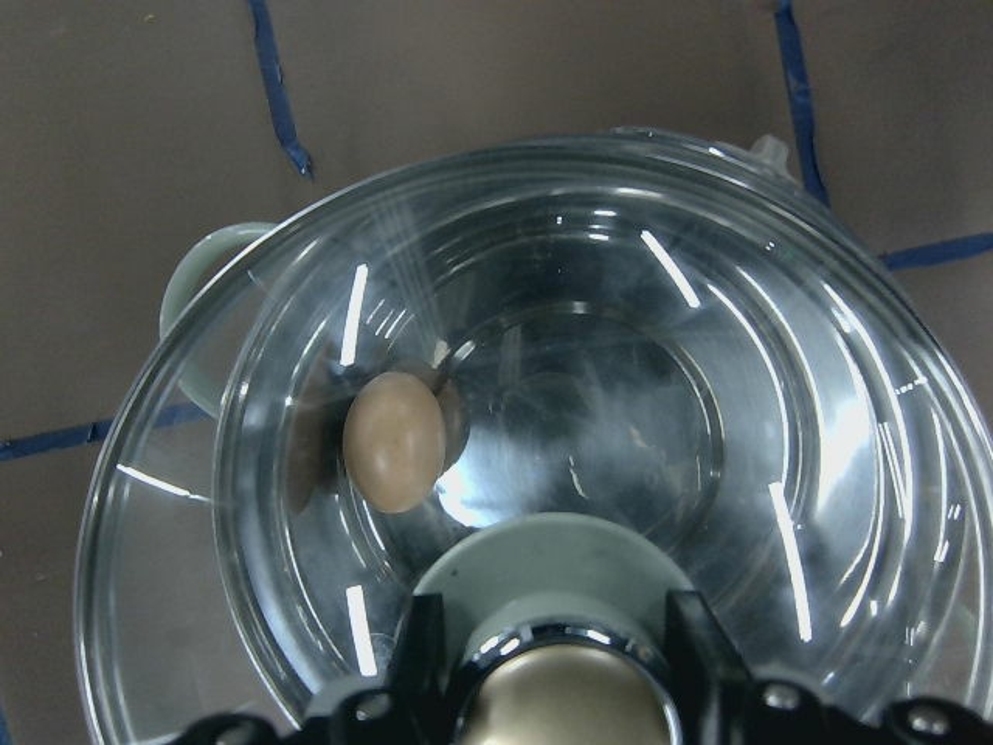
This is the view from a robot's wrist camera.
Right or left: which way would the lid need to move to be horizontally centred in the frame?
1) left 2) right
1

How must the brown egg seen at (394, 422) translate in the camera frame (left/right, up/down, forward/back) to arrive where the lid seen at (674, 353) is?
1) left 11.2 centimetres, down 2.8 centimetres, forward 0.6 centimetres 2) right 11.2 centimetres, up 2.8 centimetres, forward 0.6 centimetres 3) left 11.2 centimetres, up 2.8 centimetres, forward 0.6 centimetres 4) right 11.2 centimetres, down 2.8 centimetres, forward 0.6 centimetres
2

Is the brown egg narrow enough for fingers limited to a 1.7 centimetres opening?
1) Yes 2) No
2

